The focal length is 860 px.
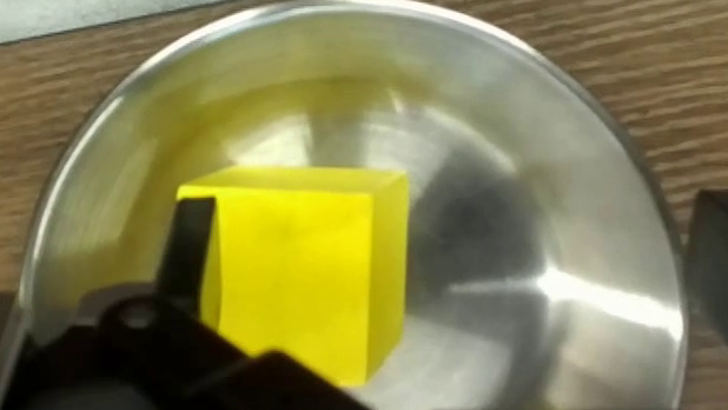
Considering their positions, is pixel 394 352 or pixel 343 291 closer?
pixel 343 291

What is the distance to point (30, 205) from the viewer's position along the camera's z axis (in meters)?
0.200

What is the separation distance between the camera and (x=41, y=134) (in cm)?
19.7

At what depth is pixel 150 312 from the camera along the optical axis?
11.5 cm

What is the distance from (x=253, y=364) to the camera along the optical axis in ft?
0.320

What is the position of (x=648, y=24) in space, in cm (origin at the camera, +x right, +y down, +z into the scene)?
(6.2, -4.0, 19.2)

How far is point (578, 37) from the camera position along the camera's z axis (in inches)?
7.56

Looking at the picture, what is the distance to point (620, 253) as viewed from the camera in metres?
0.187

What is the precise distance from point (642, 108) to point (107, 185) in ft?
0.393

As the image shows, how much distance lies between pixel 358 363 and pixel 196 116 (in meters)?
0.064

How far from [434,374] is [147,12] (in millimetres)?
751

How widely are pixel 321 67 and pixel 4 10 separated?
79.6cm

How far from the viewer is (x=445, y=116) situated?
194 millimetres

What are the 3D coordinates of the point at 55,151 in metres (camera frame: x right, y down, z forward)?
(-0.072, -0.012, 0.197)

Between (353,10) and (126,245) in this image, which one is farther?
(126,245)

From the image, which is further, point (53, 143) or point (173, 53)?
point (53, 143)

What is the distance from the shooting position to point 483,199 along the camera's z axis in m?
0.199
